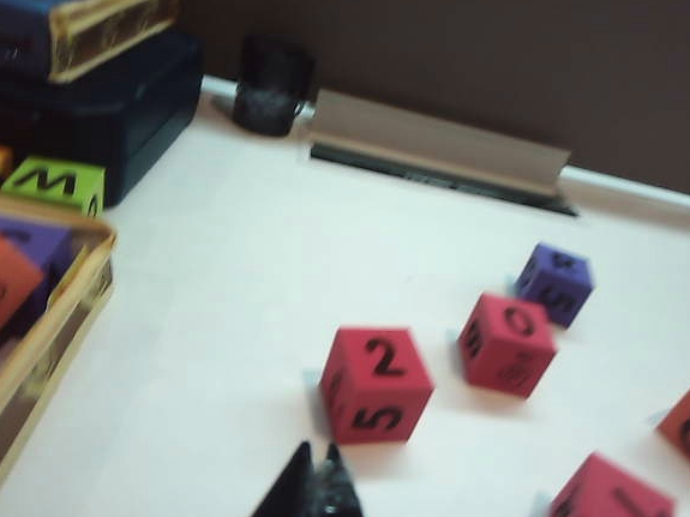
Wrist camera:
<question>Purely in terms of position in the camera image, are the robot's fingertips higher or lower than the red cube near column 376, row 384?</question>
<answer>lower</answer>
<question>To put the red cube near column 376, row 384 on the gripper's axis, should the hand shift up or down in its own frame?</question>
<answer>down</answer>
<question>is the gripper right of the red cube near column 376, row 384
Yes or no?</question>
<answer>no</answer>
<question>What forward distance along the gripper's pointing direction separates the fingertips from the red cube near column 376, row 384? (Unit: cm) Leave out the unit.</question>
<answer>17.0</answer>
